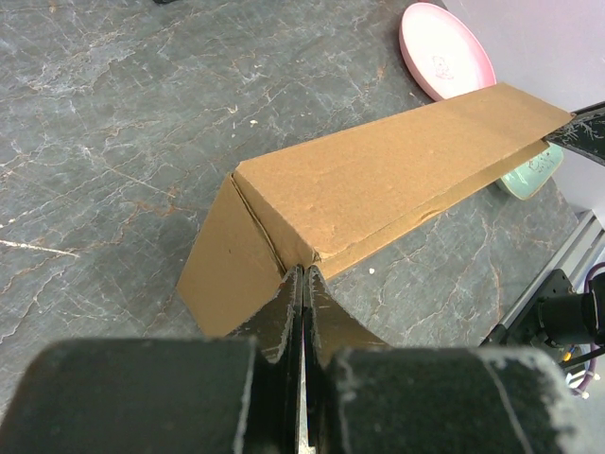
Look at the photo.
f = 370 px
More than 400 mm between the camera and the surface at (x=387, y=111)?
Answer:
yes
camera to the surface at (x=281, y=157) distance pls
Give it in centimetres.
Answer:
around 17.1 cm
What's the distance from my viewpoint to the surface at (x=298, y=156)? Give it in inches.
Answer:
around 6.9 in
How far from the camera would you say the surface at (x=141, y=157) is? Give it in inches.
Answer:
around 12.8 in
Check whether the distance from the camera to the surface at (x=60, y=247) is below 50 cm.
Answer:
yes
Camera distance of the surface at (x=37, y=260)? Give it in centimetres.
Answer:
around 26.5 cm
